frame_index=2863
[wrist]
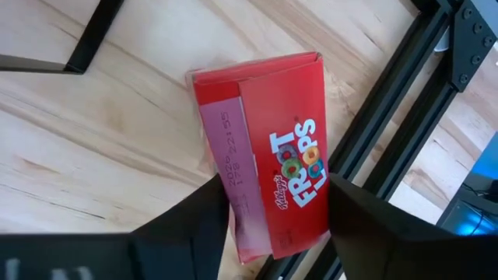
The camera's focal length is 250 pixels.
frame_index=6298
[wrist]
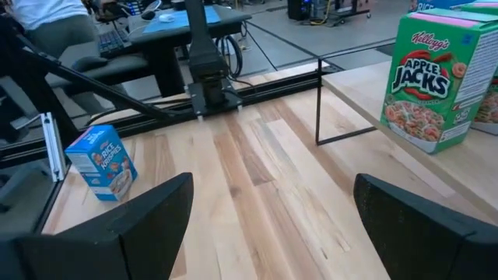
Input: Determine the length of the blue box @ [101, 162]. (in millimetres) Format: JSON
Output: {"estimate_mm": 132}
